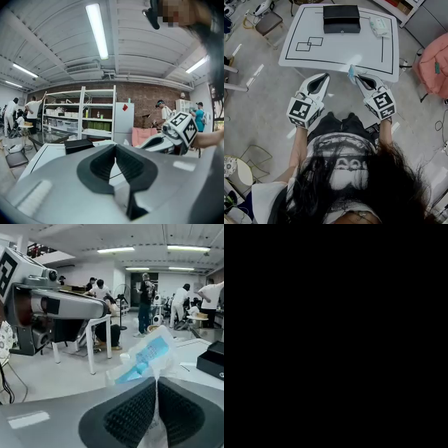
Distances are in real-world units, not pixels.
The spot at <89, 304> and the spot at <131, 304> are 5.63 m apart.
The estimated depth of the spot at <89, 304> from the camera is 0.18 m.
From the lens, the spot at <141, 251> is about 3.83 m away.
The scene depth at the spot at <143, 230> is 2.52 m.
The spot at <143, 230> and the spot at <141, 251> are 1.38 m apart.
